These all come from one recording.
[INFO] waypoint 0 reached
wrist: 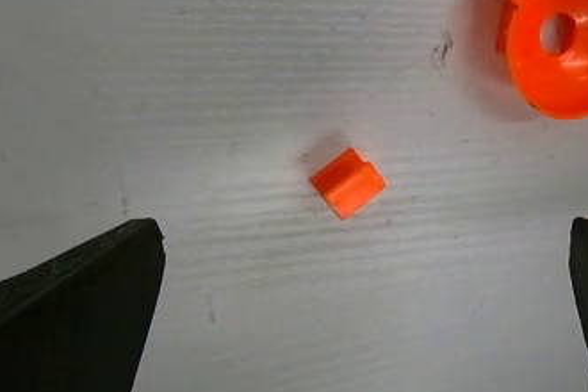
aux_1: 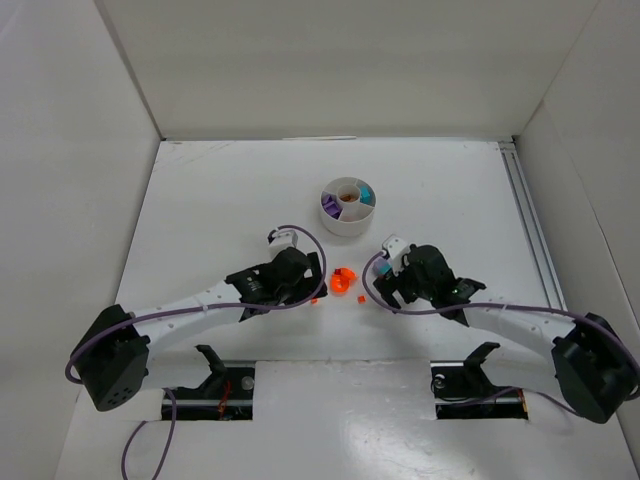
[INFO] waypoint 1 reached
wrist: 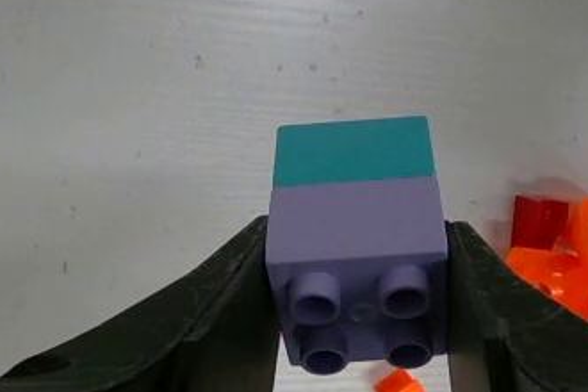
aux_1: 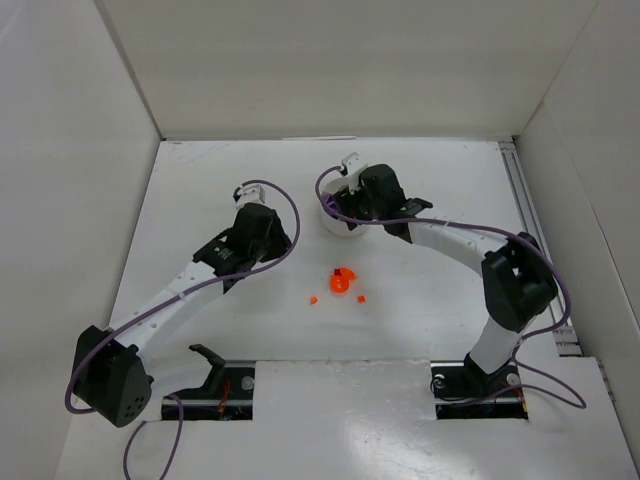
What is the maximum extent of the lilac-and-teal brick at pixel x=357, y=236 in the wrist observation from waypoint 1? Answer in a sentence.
The maximum extent of the lilac-and-teal brick at pixel x=357, y=236 in the wrist observation from waypoint 1 is roughly 4.8 cm.
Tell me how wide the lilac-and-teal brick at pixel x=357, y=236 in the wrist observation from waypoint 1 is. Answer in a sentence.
The lilac-and-teal brick at pixel x=357, y=236 in the wrist observation from waypoint 1 is roughly 3.2 cm across.
